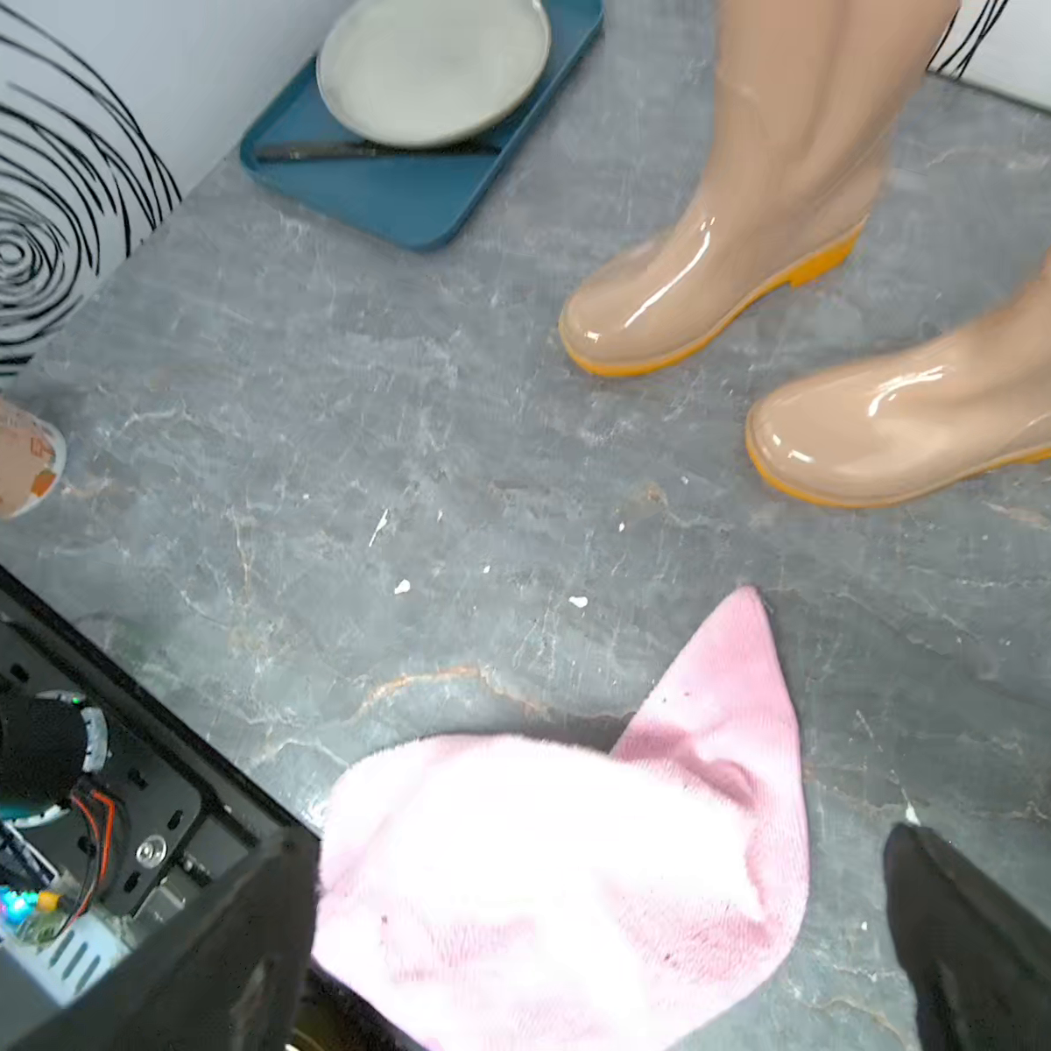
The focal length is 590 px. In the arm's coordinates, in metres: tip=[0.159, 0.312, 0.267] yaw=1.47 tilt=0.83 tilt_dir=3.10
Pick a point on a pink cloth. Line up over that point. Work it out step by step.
Pink cloth: at (563, 895)
Spot straight below the gripper: (641, 793)
Offset right in the image ≈ -0.042 m
Offset up in the image ≈ -0.048 m
Image right, in the arm's axes = (cos(yaw), sin(yaw)) = (cos(1.47), sin(1.47)) = (0.101, 0.995)
Image up, in the arm's axes = (-sin(yaw), cos(yaw)) = (-0.995, 0.101)
Move = offset right × image right + offset up × image up = -0.042 × (0.101, 0.995) + (-0.048) × (-0.995, 0.101) = (0.044, -0.047) m
Target = tip + move = (0.159, 0.312) + (0.044, -0.047) = (0.203, 0.265) m
Distance to move = √(0.044² + (-0.047)²) = 0.064 m
Lined up to begin with (within 0.02 m)? 0.064 ≥ 0.02, so no
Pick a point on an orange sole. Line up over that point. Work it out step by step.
Orange sole: at (803, 271)
Spot straight below the gripper: (641, 793)
Offset right in the image ≈ 0.122 m
Offset up in the image ≈ 0.330 m
Image right, in the arm's axes = (cos(yaw), sin(yaw)) = (cos(1.47), sin(1.47)) = (0.101, 0.995)
Image up, in the arm's axes = (-sin(yaw), cos(yaw)) = (-0.995, 0.101)
Move = offset right × image right + offset up × image up = 0.122 × (0.101, 0.995) + 0.330 × (-0.995, 0.101) = (-0.316, 0.155) m
Target = tip + move = (0.159, 0.312) + (-0.316, 0.155) = (-0.157, 0.467) m
Distance to move = √((-0.316)² + 0.155²) = 0.352 m
Lined up to begin with (within 0.02 m)? 0.352 ≥ 0.02, so no
